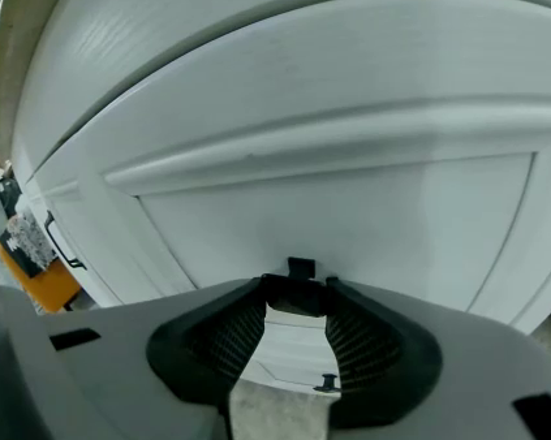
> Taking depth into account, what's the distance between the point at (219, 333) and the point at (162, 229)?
8.9 centimeters
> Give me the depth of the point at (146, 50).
5.2 centimeters
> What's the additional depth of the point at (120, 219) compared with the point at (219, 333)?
5.7 centimeters
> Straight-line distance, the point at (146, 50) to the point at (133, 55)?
0.9 centimeters
